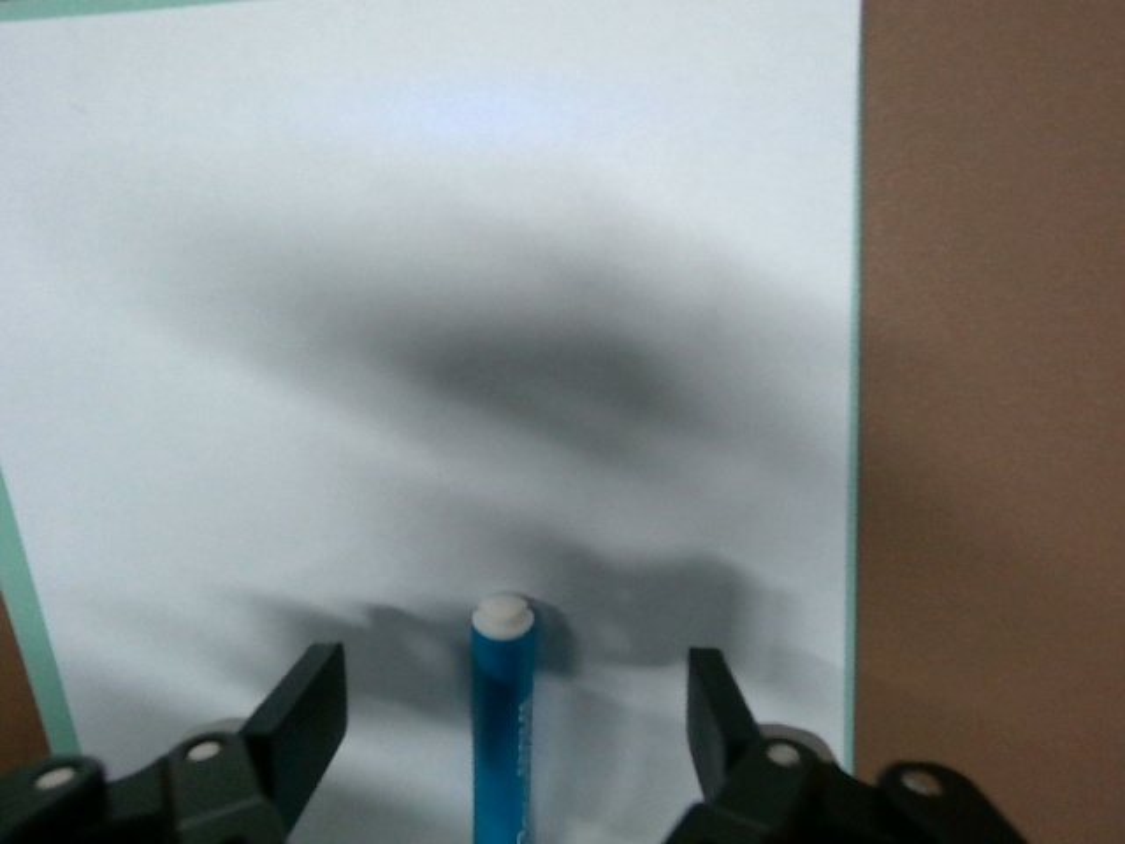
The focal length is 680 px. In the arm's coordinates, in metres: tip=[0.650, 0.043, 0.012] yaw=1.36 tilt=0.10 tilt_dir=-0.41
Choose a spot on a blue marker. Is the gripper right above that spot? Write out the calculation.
Blue marker: pixel (505, 721)
Going straight down, the gripper lands at: (522, 670)
Offset right in the picture ~ -0.004 m
Offset up in the picture ~ -0.014 m
Picture right, in the arm's axes = (cos(yaw), sin(yaw)) = (cos(1.36), sin(1.36)) = (0.209, 0.978)
Picture up, in the arm's axes = (-sin(yaw), cos(yaw)) = (-0.978, 0.209)
Move = offset right * picture right + offset up * picture up = -0.004 * (0.209, 0.978) + (-0.014) * (-0.978, 0.209) = (0.013, -0.007) m
Goal = tip + move = (0.650, 0.043) + (0.013, -0.007) = (0.663, 0.036) m
Distance to move = sqrt(0.013**2 + (-0.007)**2) = 0.015 m
Lined up (within 0.02 m)? 0.015 < 0.02, so yes
